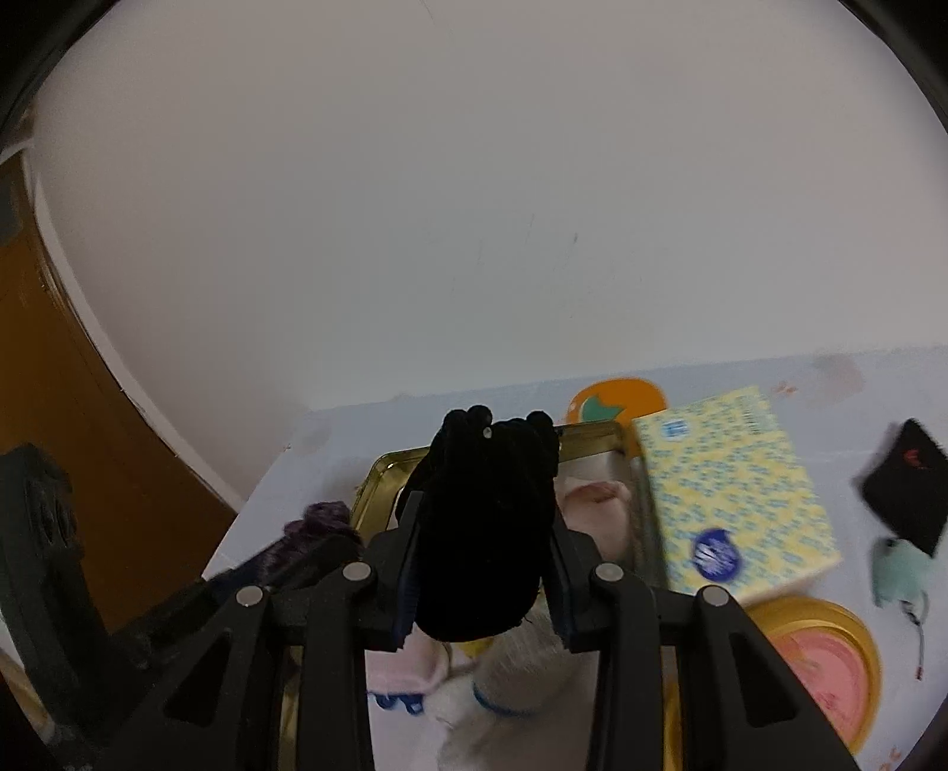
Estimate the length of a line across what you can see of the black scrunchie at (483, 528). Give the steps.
Actual size ≈ 3.7 cm
Opposite edges: (416, 522), (551, 526)
Size in the image = sqrt((551 - 416)^2 + (526 - 522)^2) = 135 px
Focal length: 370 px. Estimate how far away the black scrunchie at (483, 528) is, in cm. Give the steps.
Depth = focal length * actual size / size in the image = 370 * 3.7 / 135 = 10.1 cm
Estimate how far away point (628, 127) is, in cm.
14.0
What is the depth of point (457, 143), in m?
0.174
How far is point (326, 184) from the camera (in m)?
0.210
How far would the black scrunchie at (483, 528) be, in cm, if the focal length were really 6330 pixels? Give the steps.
Depth = focal length * actual size / size in the image = 6330 * 3.7 / 135 = 173.5 cm
